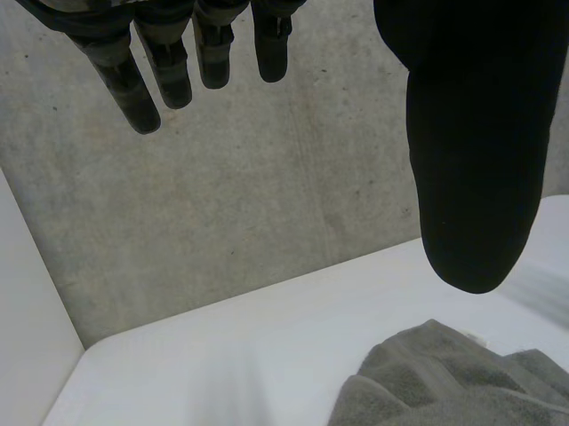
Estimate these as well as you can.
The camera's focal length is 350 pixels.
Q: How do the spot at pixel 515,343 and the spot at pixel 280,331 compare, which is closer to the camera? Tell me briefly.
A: Going with the spot at pixel 515,343.
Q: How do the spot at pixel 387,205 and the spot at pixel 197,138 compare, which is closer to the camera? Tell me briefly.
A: Going with the spot at pixel 197,138.
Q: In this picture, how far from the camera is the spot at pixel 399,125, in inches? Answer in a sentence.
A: It's about 30.9 inches away.
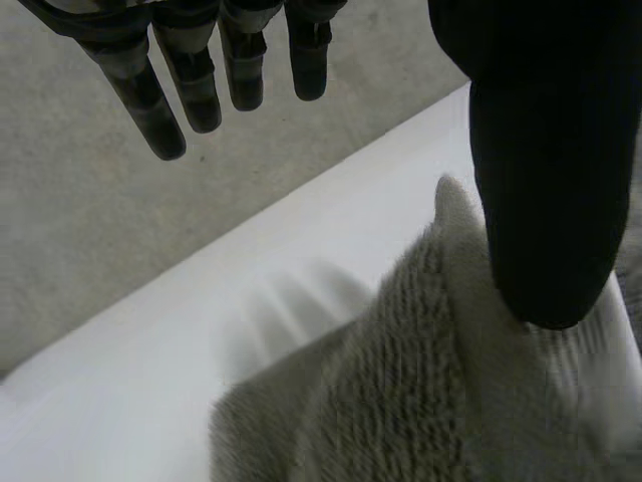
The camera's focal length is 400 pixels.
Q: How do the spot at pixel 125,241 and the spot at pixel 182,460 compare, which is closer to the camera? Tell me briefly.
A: Going with the spot at pixel 182,460.
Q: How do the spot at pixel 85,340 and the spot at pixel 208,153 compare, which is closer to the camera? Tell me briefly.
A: Going with the spot at pixel 85,340.
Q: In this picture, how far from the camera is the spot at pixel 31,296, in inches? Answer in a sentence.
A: It's about 18.7 inches away.
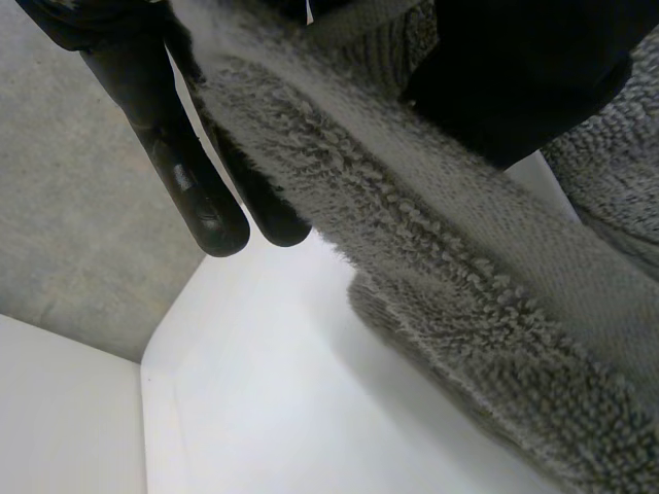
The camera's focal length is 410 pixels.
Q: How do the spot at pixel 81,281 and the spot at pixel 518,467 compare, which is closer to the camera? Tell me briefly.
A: Going with the spot at pixel 518,467.
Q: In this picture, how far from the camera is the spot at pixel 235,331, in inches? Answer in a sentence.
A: It's about 15.8 inches away.
